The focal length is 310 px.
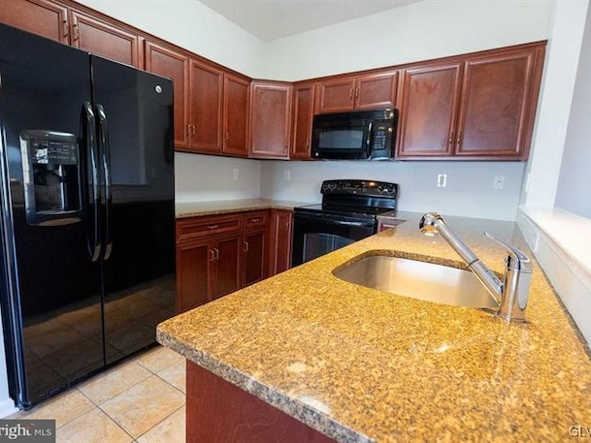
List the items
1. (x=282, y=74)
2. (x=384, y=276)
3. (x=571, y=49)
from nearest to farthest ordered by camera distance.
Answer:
(x=384, y=276), (x=571, y=49), (x=282, y=74)

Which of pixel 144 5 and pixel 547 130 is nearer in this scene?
pixel 547 130

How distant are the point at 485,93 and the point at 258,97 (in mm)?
1963

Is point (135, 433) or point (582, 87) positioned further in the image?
point (582, 87)

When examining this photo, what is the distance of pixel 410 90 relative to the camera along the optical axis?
254 cm

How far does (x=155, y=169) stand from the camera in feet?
6.09

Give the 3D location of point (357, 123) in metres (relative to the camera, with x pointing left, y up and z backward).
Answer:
(-0.55, 0.87, -2.71)

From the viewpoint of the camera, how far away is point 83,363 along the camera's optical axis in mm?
1666

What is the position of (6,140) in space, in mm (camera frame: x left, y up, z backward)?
(1207, 340, -1273)

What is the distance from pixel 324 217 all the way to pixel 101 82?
1.81 meters

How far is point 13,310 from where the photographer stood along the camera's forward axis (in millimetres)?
1388

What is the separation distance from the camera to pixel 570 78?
1813 millimetres

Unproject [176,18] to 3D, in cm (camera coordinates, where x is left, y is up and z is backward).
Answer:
(101, 172, -259)

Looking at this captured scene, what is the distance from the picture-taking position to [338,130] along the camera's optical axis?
2818 millimetres

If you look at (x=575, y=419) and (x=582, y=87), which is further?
(x=582, y=87)

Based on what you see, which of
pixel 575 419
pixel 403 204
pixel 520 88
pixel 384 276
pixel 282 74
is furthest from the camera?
pixel 282 74

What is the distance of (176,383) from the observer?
177 centimetres

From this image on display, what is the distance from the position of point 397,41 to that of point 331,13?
680mm

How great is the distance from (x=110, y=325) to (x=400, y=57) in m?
3.15

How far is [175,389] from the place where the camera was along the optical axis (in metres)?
1.73

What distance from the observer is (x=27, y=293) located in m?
1.40

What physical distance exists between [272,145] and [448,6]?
1933 mm

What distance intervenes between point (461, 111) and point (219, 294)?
244cm
